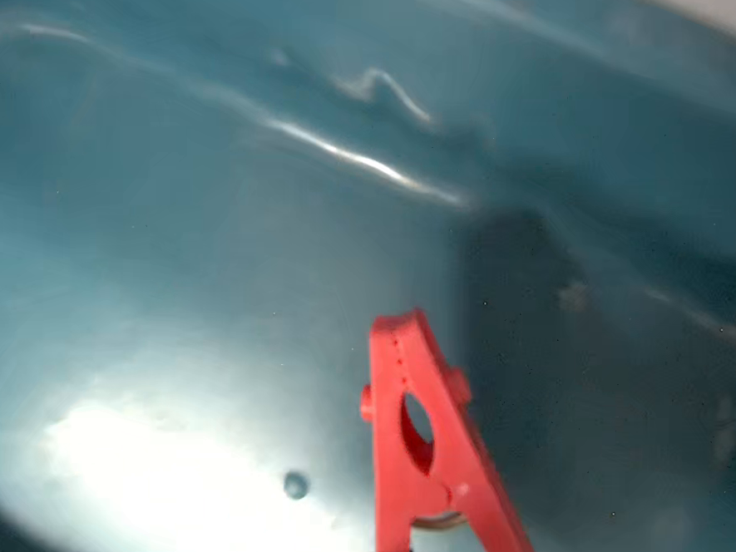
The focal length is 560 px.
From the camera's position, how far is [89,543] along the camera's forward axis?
5.02 inches

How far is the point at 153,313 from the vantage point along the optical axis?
0.12 metres

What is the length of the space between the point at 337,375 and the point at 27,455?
7.3cm

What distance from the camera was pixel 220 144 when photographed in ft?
0.37

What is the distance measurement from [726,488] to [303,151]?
4.02 inches

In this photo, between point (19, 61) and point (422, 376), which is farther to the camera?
point (19, 61)

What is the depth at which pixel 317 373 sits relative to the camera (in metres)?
0.12

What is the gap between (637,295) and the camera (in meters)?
0.10

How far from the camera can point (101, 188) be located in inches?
4.63

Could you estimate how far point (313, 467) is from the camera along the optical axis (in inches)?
4.67

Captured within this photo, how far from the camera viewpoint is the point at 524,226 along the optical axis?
0.10 metres

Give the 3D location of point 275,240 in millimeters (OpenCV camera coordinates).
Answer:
(-19, -7, 114)

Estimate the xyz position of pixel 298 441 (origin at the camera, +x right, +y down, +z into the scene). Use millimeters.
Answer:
(-14, 32, 119)

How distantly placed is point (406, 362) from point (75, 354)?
0.264 ft

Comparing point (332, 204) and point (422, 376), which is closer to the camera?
point (422, 376)

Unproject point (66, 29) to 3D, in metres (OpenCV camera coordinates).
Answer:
(-0.061, -0.047, 0.115)

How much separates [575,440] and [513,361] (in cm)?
1.9

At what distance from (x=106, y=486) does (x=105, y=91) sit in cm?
7.9

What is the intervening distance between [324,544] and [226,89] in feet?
0.30

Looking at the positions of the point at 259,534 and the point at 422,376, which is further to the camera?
the point at 259,534

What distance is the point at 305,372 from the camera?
116 mm
